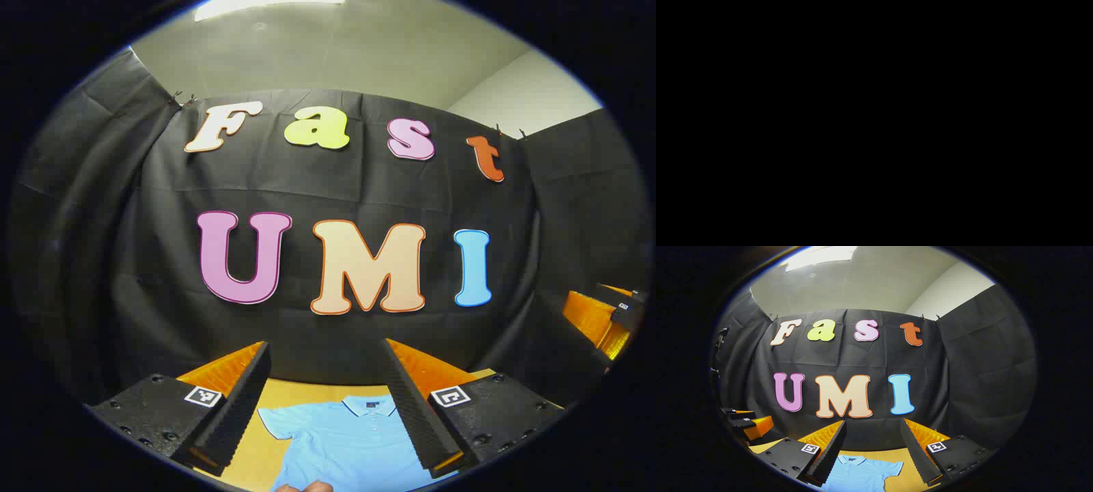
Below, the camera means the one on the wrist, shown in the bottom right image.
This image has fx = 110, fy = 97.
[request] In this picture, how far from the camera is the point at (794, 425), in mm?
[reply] Approximately 516 mm
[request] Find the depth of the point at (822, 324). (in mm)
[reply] Approximately 739 mm
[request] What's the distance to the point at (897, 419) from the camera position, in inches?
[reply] Approximately 25.2 in
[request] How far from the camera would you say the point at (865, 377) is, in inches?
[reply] Approximately 27.3 in
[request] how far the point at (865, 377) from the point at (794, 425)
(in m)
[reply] Approximately 0.668 m
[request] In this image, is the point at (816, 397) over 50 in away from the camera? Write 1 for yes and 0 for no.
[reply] 0
